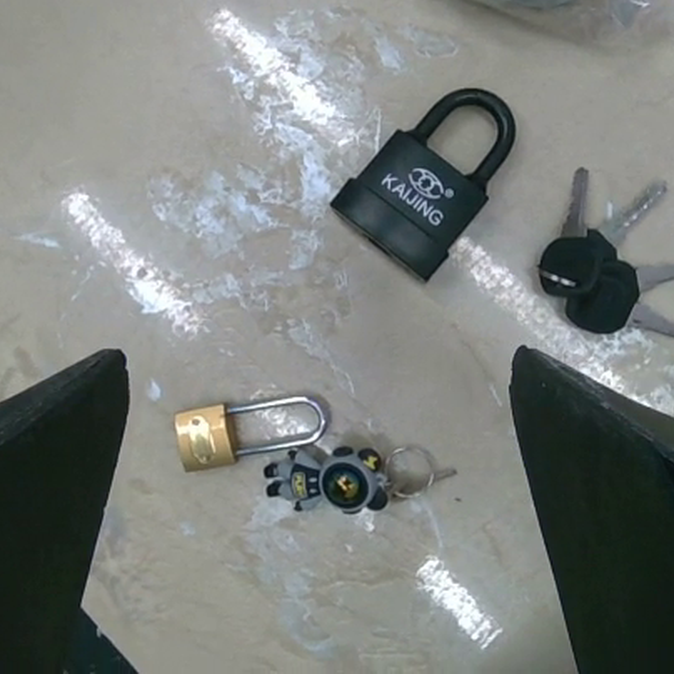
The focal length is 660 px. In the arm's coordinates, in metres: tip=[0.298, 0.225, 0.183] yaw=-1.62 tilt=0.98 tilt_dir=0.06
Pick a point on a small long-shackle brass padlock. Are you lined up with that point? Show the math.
Small long-shackle brass padlock: pixel (207, 444)
Spot straight below the gripper: (374, 354)
Gap right in the image ≈ -0.080 m
Gap up in the image ≈ -0.043 m
Image right, in the arm's axes = (cos(yaw), sin(yaw)) = (cos(-1.62), sin(-1.62)) = (-0.049, -0.999)
Image up, in the arm's axes = (-sin(yaw), cos(yaw)) = (0.999, -0.049)
Move = gap right × image right + gap up × image up = -0.080 × (-0.049, -0.999) + (-0.043) × (0.999, -0.049) = (-0.039, 0.082) m
Target = tip + move = (0.298, 0.225) + (-0.039, 0.082) = (0.259, 0.307) m
Distance to move = √((-0.039)² + 0.082²) = 0.091 m
Lined up (within 0.02 m)? 0.091 ≥ 0.02, so no
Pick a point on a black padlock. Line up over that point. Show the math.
Black padlock: pixel (407, 202)
Spot straight below the gripper: (374, 354)
Gap right in the image ≈ 0.017 m
Gap up in the image ≈ 0.067 m
Image right, in the arm's axes = (cos(yaw), sin(yaw)) = (cos(-1.62), sin(-1.62)) = (-0.049, -0.999)
Image up, in the arm's axes = (-sin(yaw), cos(yaw)) = (0.999, -0.049)
Move = gap right × image right + gap up × image up = 0.017 × (-0.049, -0.999) + 0.067 × (0.999, -0.049) = (0.066, -0.020) m
Target = tip + move = (0.298, 0.225) + (0.066, -0.020) = (0.364, 0.205) m
Distance to move = √(0.066² + (-0.020)²) = 0.069 m
Lined up before moving (within 0.02 m)? 0.069 ≥ 0.02, so no
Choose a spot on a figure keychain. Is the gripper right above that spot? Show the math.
Figure keychain: pixel (356, 482)
Spot straight below the gripper: (374, 354)
Gap right in the image ≈ -0.007 m
Gap up in the image ≈ -0.056 m
Image right, in the arm's axes = (cos(yaw), sin(yaw)) = (cos(-1.62), sin(-1.62)) = (-0.049, -0.999)
Image up, in the arm's axes = (-sin(yaw), cos(yaw)) = (0.999, -0.049)
Move = gap right × image right + gap up × image up = -0.007 × (-0.049, -0.999) + (-0.056) × (0.999, -0.049) = (-0.056, 0.010) m
Target = tip + move = (0.298, 0.225) + (-0.056, 0.010) = (0.242, 0.235) m
Distance to move = √((-0.056)² + 0.010²) = 0.057 m
Lined up (within 0.02 m)? 0.057 ≥ 0.02, so no
